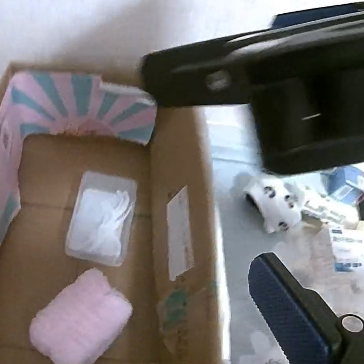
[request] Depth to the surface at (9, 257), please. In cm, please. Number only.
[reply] 27.5
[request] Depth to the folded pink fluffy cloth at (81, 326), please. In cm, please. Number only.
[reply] 24.0
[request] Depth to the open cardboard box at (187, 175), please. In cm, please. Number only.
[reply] 28.1
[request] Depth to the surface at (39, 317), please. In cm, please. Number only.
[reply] 23.7
